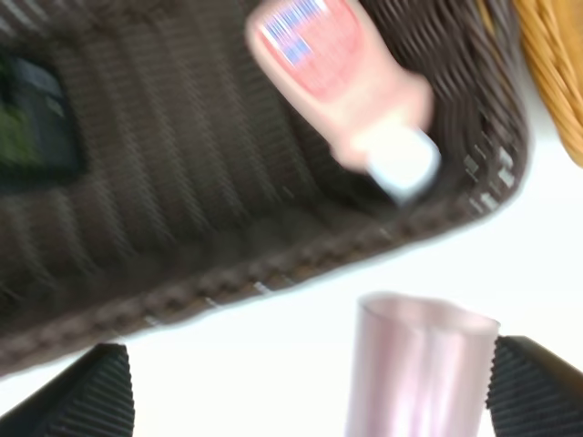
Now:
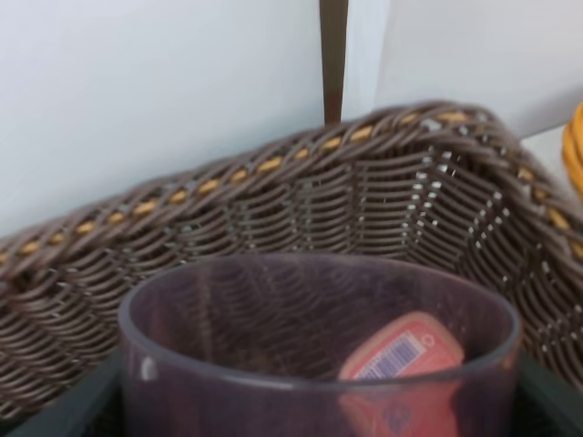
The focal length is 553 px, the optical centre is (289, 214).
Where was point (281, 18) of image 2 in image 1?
out of view
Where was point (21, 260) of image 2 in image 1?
out of view
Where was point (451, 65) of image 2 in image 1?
out of view
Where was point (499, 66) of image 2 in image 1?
out of view
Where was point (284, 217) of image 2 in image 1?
out of view
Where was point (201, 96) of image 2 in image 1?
out of view
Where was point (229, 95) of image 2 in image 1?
out of view
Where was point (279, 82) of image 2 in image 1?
out of view
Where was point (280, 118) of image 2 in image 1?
out of view
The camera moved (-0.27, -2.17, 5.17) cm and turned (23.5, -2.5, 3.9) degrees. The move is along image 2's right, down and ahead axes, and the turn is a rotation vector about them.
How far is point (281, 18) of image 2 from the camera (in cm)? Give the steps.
Match in image 1: out of view, so can't triangulate
Depth: about 25.9 cm
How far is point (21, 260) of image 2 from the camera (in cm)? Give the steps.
Match in image 1: out of view, so can't triangulate
Depth: about 21.4 cm
